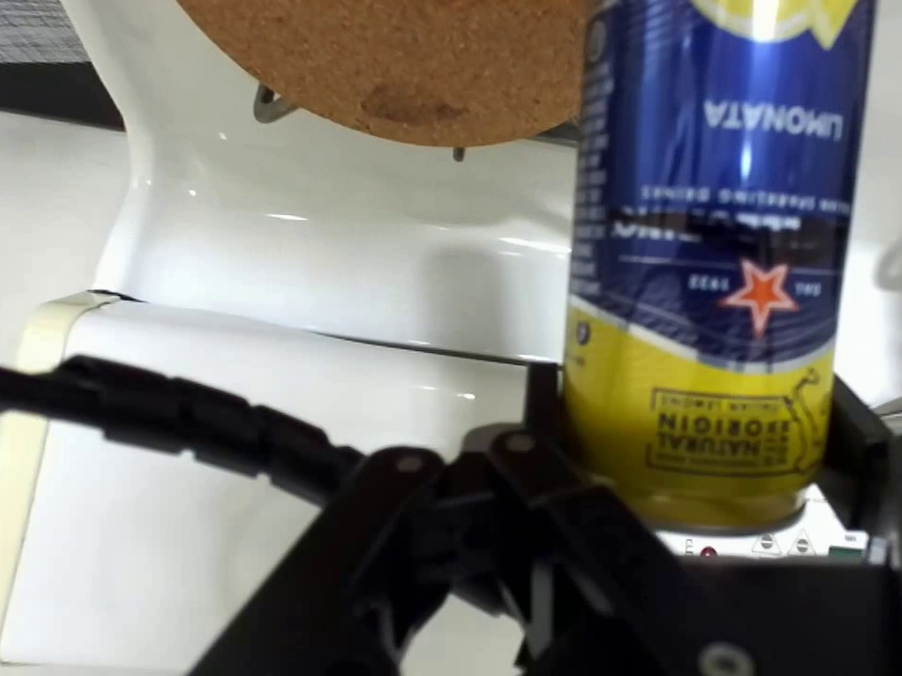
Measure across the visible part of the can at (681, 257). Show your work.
Physical size ≈ 5.1 cm
Endpoints: (572, 250), (842, 269)
Size in pixels = √((842 − 572)² + (269 − 250)²) = 271 px
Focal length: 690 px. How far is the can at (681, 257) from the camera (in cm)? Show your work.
Distance from the camera = focal length × physical size ÷ size in pixels = 690 × 5.1 ÷ 271 = 13.0 cm
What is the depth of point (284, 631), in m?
0.08
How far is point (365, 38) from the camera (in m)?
0.27
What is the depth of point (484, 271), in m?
0.43
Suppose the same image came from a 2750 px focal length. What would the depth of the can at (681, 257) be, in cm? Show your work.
Distance from the camera = focal length × physical size ÷ size in pixels = 2750 × 5.1 ÷ 271 = 51.8 cm
